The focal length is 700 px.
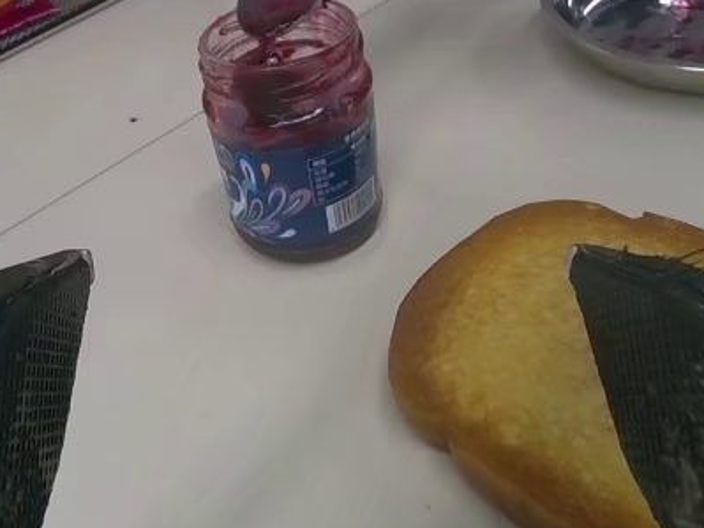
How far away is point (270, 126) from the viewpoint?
214 mm

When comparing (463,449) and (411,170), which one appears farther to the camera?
(411,170)

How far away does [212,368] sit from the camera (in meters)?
0.227

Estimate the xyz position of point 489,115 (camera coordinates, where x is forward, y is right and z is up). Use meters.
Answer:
(0.312, 0.060, 0.065)

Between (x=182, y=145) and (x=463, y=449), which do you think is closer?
(x=463, y=449)

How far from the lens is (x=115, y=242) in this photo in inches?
10.84

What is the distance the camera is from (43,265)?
8.4 cm

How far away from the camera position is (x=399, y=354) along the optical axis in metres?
0.201

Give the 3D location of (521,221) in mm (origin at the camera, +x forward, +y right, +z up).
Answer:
(234, 54, 14)

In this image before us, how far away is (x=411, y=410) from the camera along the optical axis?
0.192 metres

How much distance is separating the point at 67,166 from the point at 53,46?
0.471ft

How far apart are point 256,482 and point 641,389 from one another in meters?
0.133

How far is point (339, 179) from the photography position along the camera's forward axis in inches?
9.20

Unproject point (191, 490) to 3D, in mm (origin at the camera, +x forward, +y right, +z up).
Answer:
(198, -45, -63)

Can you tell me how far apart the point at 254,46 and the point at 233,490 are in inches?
5.14

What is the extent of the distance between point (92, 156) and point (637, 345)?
288 mm

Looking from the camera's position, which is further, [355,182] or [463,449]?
[355,182]

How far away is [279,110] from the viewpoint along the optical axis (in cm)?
21.1

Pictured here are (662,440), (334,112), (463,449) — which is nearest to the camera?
(662,440)

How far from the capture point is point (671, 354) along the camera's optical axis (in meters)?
0.081

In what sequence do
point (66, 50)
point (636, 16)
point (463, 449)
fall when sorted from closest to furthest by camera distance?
1. point (463, 449)
2. point (636, 16)
3. point (66, 50)

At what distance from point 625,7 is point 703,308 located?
324 millimetres

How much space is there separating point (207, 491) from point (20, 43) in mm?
336
